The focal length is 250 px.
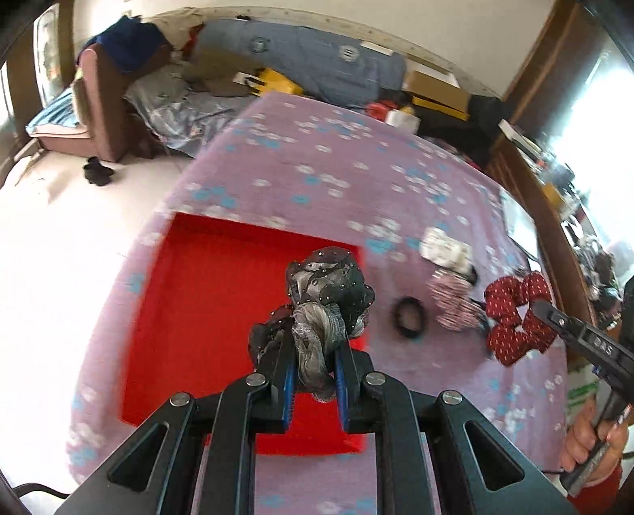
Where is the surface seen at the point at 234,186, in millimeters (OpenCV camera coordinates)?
(-122, -106, 347)

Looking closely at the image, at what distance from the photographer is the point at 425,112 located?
103.5 centimetres

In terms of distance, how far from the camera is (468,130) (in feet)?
3.421

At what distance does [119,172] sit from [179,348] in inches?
66.26

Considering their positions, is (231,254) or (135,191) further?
(135,191)

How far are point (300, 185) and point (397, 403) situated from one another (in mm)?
361

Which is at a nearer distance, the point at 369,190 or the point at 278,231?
the point at 278,231

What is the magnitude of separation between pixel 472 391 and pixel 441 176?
0.471 m

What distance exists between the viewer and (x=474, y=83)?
116.5cm

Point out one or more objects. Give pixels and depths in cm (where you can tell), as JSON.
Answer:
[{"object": "red scrunchie", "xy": [516, 315], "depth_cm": 18.8}, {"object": "grey-and-black studded scrunchie", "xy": [326, 295], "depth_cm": 10.7}, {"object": "white scrunchie", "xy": [443, 249], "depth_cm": 33.7}, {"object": "red tray", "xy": [204, 303], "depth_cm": 24.5}, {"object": "black hair tie", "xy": [408, 317]}]

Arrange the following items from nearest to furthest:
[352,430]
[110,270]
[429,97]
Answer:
1. [352,430]
2. [110,270]
3. [429,97]

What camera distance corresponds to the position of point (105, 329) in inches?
7.67

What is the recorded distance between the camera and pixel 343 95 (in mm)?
1265

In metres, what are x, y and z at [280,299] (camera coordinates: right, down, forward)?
(-0.041, 0.047, 0.270)

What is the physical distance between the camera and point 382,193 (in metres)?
0.426

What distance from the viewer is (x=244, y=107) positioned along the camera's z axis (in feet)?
3.585

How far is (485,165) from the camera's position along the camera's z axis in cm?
114.0

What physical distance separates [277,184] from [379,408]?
357mm
